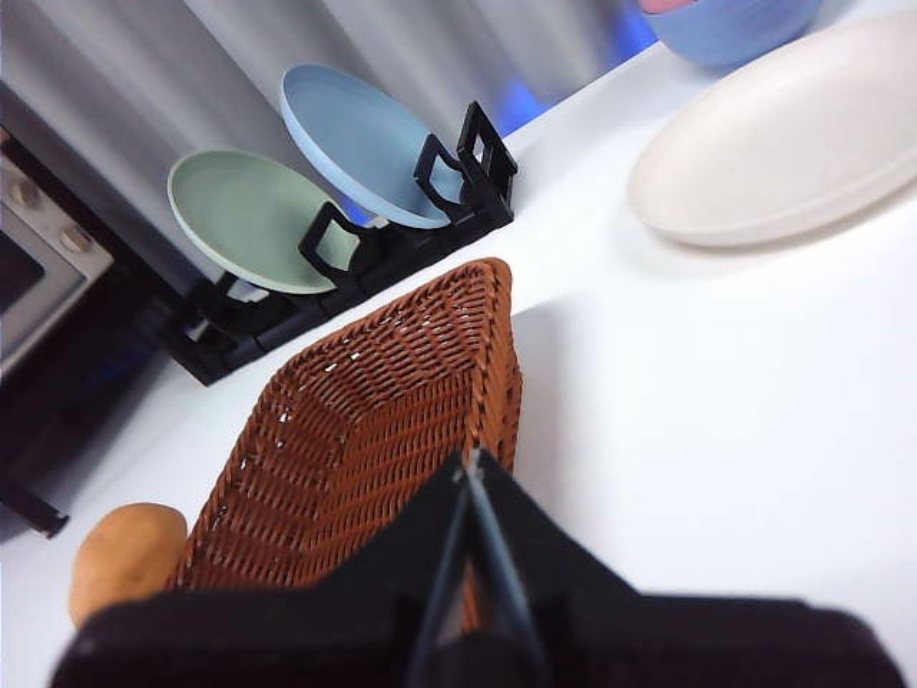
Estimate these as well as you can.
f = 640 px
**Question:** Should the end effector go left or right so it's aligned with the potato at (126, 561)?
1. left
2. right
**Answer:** 1

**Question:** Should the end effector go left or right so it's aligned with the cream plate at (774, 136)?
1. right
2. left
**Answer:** 1

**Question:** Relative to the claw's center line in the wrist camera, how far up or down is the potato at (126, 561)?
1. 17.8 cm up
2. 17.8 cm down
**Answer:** 2

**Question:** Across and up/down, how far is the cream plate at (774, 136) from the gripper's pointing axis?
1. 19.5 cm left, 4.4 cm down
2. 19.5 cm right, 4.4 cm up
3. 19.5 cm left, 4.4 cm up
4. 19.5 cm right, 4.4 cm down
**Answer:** 2

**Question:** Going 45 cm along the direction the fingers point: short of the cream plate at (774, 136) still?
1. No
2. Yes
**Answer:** 1

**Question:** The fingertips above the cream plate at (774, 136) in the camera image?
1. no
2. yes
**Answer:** 1

